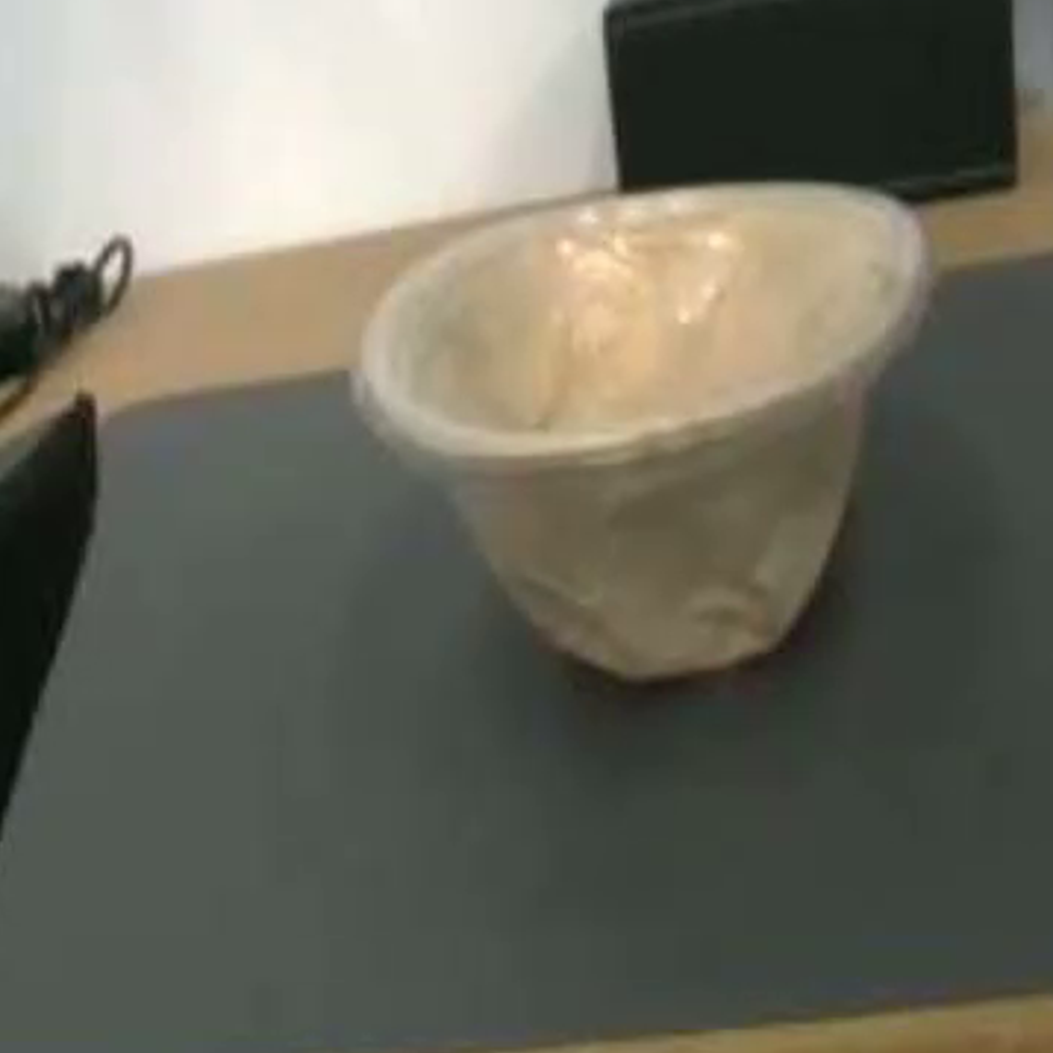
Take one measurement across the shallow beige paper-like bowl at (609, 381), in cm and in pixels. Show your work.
Real size: about 13.9 cm
Endpoints: (385, 296), (852, 474)
Size in the image = sqrt((852 - 385)^2 + (474 - 296)^2) = 500 px
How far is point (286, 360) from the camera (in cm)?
69.1
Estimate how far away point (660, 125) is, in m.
0.714
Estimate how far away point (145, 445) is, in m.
0.612
